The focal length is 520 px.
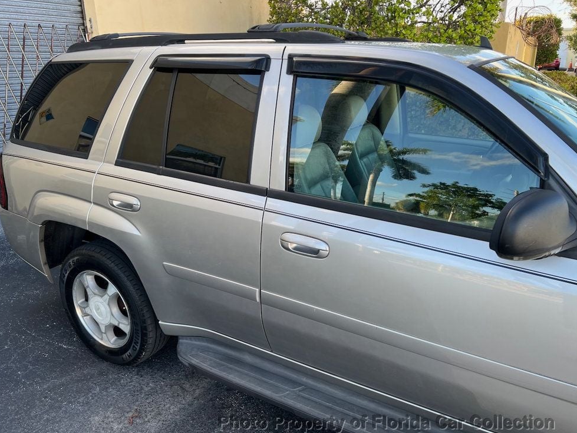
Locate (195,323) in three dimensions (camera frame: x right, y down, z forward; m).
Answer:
(-0.48, 0.56, 2.71)

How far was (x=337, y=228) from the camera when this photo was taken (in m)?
2.06

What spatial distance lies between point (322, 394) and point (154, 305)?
3.45 ft

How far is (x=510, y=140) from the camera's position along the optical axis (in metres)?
1.80

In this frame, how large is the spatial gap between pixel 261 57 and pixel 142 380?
194cm

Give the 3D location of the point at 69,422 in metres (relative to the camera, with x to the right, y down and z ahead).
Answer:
(-1.13, 1.06, 2.65)

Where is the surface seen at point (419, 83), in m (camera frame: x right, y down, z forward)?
(0.50, -0.51, 1.99)

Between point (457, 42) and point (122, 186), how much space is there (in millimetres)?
5132

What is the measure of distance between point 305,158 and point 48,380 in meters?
2.03

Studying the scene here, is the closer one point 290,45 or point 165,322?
point 290,45

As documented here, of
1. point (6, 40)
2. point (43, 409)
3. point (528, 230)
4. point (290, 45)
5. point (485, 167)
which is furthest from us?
point (6, 40)

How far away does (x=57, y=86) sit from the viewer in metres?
3.24

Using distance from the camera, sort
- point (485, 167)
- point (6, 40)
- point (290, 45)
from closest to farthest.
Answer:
point (485, 167) < point (290, 45) < point (6, 40)

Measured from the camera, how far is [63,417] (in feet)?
8.82

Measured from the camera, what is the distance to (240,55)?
2.42 m

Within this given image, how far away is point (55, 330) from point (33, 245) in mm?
656

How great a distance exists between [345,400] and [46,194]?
81.3 inches

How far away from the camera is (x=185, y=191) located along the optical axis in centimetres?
247

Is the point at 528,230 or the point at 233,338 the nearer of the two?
the point at 528,230

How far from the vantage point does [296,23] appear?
9.39 ft

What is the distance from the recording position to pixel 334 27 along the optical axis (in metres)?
3.15

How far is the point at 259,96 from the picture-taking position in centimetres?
231

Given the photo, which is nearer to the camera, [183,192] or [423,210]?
[423,210]
